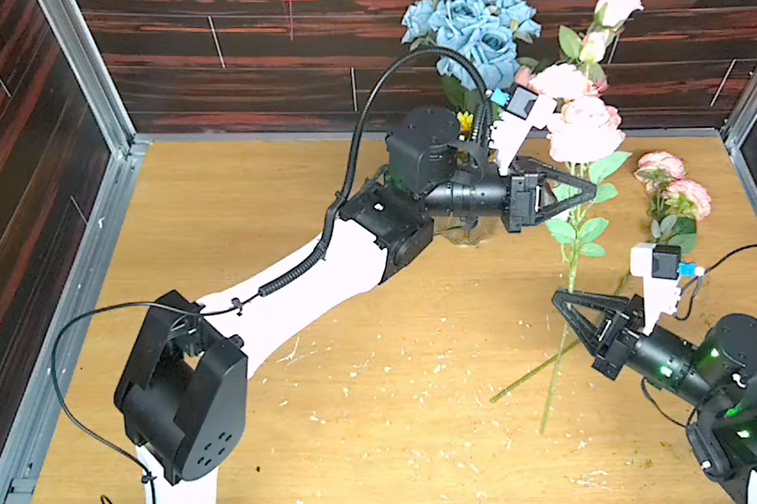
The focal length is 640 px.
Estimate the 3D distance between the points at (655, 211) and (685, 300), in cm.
45.0
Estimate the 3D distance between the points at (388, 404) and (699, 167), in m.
0.706
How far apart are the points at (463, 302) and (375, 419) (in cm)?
22.7
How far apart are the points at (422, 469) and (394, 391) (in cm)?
11.2
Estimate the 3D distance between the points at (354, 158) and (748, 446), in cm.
48.3
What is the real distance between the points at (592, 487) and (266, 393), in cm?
45.8
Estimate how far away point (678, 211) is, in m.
1.079
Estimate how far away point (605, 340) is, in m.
0.695
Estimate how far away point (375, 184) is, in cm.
66.7
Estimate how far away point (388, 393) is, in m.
0.910
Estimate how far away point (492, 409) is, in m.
0.896
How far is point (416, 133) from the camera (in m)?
0.608
